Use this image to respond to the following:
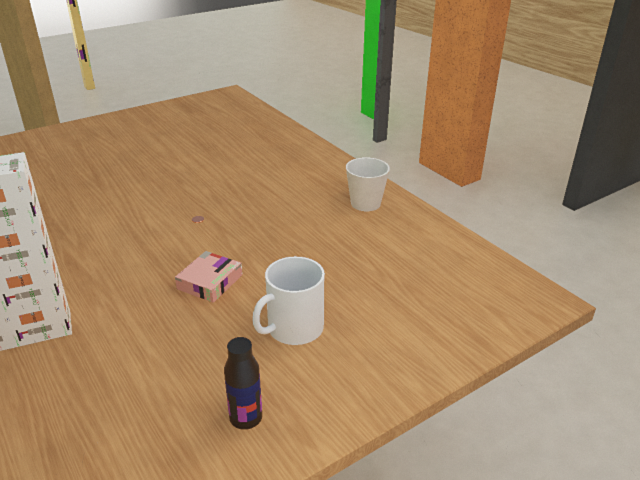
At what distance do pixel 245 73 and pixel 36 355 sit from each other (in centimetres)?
332.9

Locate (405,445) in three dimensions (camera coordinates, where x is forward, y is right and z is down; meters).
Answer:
(1.626, 0.224, 0.537)

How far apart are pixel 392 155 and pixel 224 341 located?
222.2 centimetres

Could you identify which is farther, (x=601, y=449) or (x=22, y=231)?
(x=601, y=449)

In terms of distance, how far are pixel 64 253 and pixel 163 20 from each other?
14.403 feet

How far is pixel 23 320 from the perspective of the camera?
35.94 inches

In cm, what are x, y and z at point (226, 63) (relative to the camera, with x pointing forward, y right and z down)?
(416.9, -62.7, -118.4)

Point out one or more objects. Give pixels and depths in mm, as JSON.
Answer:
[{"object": "bottle", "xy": [242, 384], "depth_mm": 762}, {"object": "mug", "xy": [293, 308], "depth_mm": 900}]

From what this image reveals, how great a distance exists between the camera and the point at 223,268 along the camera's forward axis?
3.456 feet

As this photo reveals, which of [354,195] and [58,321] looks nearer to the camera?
[58,321]

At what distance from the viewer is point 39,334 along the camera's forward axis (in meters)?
0.94

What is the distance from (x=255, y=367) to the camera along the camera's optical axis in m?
0.77

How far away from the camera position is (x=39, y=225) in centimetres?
84.5

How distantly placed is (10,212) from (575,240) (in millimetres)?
2135

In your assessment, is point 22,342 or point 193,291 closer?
point 22,342

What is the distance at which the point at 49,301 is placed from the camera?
0.91 meters

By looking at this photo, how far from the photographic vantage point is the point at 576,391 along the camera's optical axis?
178.3 cm

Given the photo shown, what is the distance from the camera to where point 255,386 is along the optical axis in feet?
2.55
